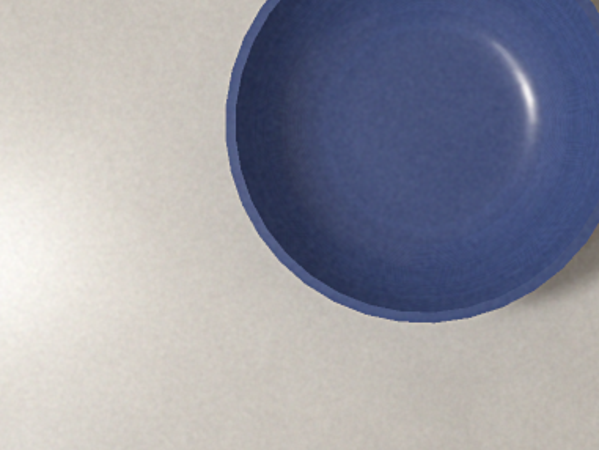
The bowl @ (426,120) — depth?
Around 30.2 centimetres.
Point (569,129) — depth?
Around 28.6 centimetres.
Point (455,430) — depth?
Around 30.8 centimetres.
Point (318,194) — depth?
Around 30.4 centimetres.
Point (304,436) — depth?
Around 31.6 centimetres.
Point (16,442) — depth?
Around 33.4 centimetres.
